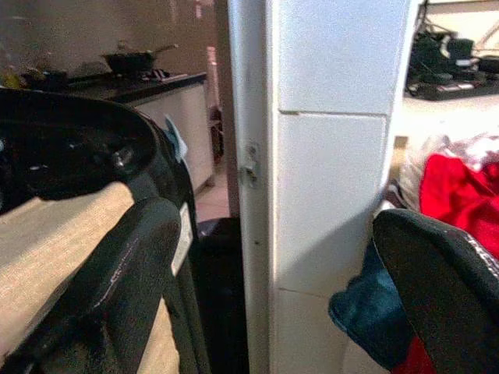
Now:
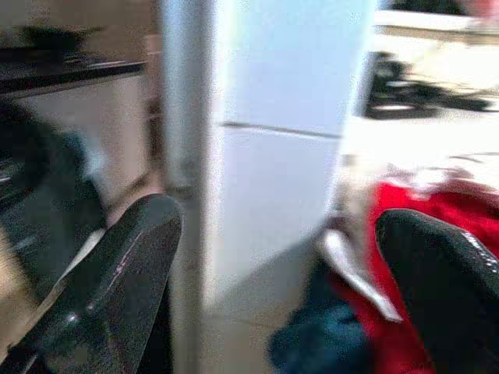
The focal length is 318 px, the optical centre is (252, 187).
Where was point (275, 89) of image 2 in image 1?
[326, 78]
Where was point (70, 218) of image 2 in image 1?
[166, 193]
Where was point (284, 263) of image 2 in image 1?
[344, 237]
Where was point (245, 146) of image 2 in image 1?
[302, 130]
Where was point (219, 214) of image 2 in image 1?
[282, 193]
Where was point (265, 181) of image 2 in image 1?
[321, 160]
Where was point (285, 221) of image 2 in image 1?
[342, 197]
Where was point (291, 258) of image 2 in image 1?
[349, 231]
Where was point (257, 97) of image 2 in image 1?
[310, 85]
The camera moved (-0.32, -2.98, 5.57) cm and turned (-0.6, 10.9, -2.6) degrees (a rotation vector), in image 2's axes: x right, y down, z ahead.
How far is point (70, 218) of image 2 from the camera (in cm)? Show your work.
In image 1: (166, 193)
Lens distortion: small
With the camera's turn undone = (166, 193) rotated by (0.6, -10.9, 2.6) degrees = (97, 184)
Disparity in y = 184 - 218 = -34 px
Pixels from centre = 184 - 187 = -3 px
Depth = (focal length × move down - pixels from centre × move ahead) / disparity = (318 × (-2.98) - (-3) × 5.57) / (-34) = (-947.64 - (-16.71)) / (-34) = -930.93 / (-34) = 27.4 cm
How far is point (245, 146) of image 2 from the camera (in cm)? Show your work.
In image 1: (302, 130)
Lens distortion: small
With the camera's turn undone = (302, 130) rotated by (0.6, -10.9, 2.6) degrees = (244, 128)
Disparity in y = 128 - 146 = -18 px
Pixels from centre = 128 - 187 = -59 px
Depth = (focal length × move down - pixels from centre × move ahead) / disparity = (318 × (-2.98) - (-59) × 5.57) / (-18) = (-947.64 - (-328.63)) / (-18) = -619.01 / (-18) = 34.4 cm
